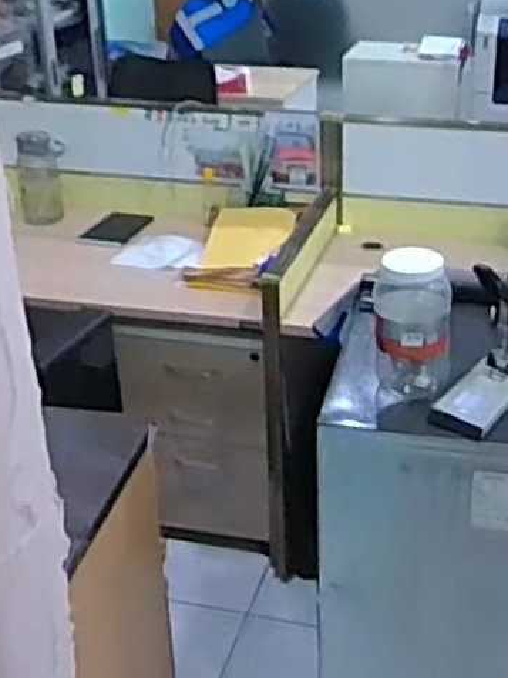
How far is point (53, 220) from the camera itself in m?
2.587

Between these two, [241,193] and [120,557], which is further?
[241,193]

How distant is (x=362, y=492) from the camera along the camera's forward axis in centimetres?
137.9

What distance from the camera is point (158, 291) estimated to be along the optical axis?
2183 mm

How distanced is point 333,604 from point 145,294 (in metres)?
0.987

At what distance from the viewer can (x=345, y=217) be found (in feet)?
7.971

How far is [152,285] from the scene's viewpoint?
7.246 feet

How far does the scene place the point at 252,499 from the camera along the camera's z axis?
2242 millimetres

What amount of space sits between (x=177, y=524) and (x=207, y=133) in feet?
3.424

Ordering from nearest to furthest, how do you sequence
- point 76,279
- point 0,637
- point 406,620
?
point 0,637 < point 406,620 < point 76,279

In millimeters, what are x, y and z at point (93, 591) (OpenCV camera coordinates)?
(-253, 400, 1509)

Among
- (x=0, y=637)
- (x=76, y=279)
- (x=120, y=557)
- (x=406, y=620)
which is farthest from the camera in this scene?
(x=76, y=279)

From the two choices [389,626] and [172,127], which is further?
[172,127]

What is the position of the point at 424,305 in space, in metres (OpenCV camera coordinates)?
(0.247, -0.049, 1.283)

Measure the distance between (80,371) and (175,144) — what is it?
73.8 centimetres

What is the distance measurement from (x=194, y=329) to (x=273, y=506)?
467mm

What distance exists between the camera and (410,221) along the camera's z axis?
7.428 feet

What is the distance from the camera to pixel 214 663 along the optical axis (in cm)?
205.7

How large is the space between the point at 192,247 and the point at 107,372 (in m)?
0.366

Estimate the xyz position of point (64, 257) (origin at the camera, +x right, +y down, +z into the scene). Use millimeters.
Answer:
(-485, -216, 2378)

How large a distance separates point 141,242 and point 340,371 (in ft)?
3.195

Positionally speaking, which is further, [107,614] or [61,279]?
[61,279]

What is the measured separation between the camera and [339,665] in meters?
1.495
